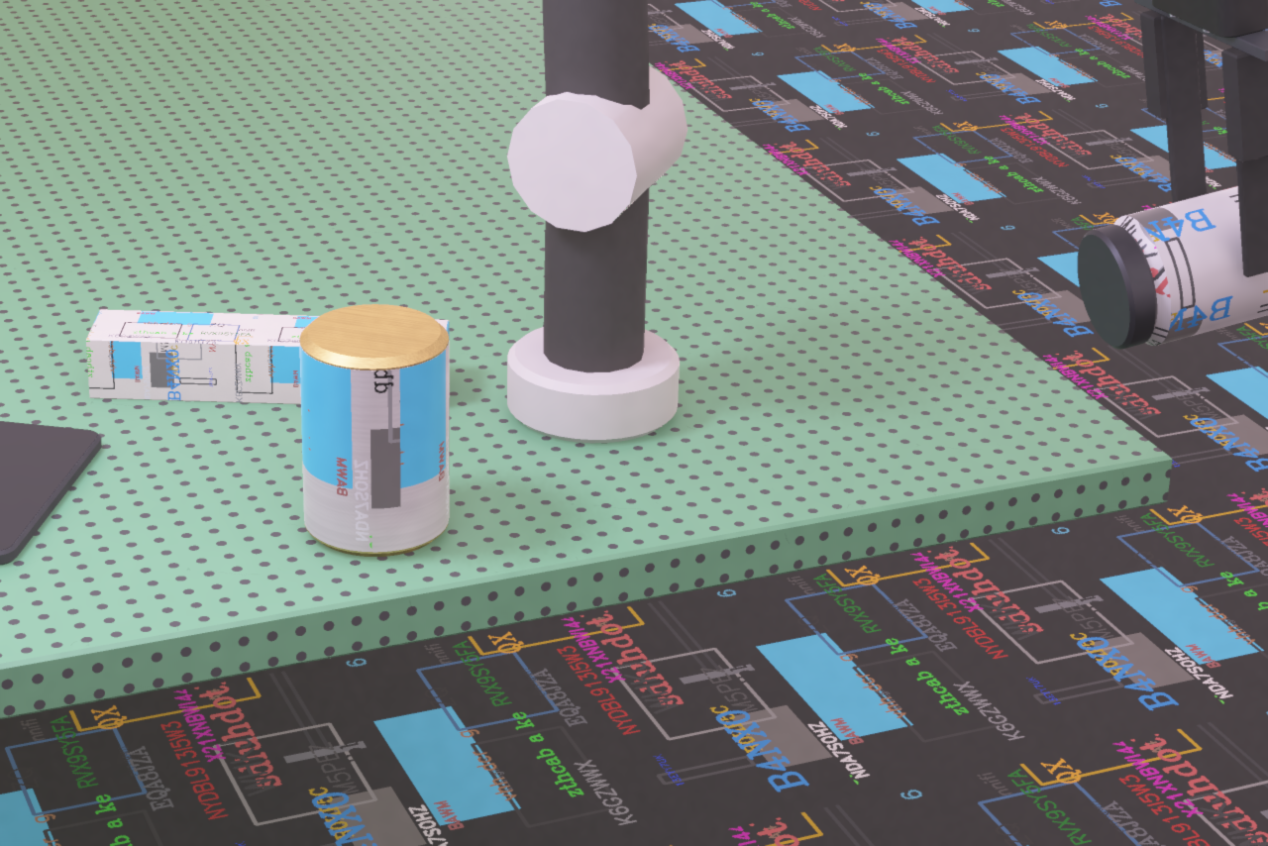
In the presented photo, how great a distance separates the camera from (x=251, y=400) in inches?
60.87

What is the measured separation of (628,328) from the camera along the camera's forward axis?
151.0 centimetres

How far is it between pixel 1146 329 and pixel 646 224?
0.291 meters

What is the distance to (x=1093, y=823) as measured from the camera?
7.835 ft

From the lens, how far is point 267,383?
154.1cm

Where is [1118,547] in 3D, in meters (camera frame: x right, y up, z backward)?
(0.500, -0.128, -2.849)

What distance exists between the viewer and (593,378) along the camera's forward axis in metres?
1.507

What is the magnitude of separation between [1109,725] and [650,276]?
3.221ft

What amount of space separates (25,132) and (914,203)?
1.963 metres

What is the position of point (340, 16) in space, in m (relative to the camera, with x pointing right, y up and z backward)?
(-0.234, 0.323, -2.195)

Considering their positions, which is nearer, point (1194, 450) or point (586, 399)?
point (586, 399)

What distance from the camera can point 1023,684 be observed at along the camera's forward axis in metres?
2.596

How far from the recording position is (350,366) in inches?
52.81

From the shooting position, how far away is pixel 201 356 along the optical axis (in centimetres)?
153.4

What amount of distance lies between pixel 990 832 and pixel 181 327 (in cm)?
107.5

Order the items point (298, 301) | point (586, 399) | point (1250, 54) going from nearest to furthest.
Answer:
point (1250, 54)
point (586, 399)
point (298, 301)

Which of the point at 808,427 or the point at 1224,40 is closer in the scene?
the point at 1224,40
